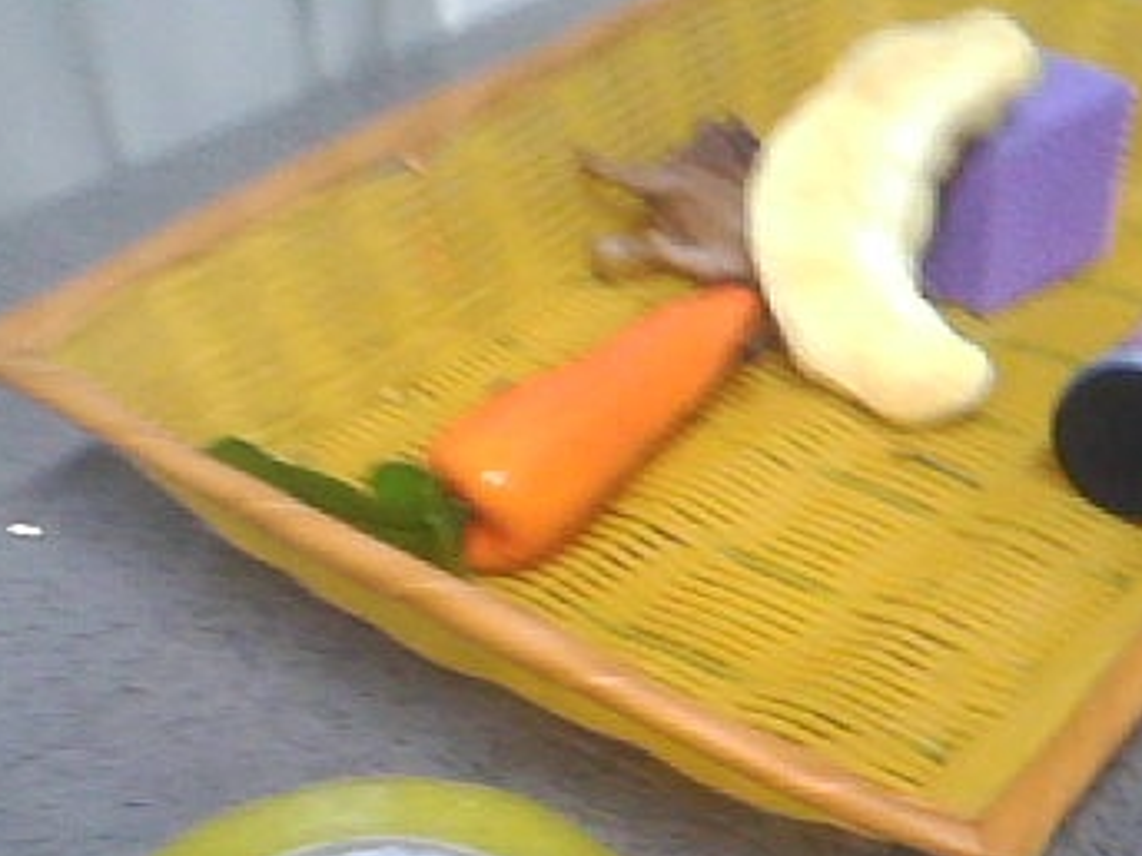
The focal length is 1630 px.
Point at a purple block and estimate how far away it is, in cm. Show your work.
Pixel: (1024, 220)
Edges: (1004, 302), (1069, 62)
Span in the image = √((1069 − 1004)² + (302 − 62)²) = 249 px
Actual span ≈ 7.5 cm
Distance from the camera = focal length × actual span / span in the image = 1630 × 7.5 / 249 = 49.1 cm
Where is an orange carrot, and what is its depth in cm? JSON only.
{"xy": [546, 452], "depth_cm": 40.7}
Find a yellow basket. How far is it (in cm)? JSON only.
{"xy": [878, 628], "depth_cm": 40.6}
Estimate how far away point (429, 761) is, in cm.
38.5
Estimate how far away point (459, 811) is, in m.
0.312
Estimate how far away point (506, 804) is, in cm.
31.2
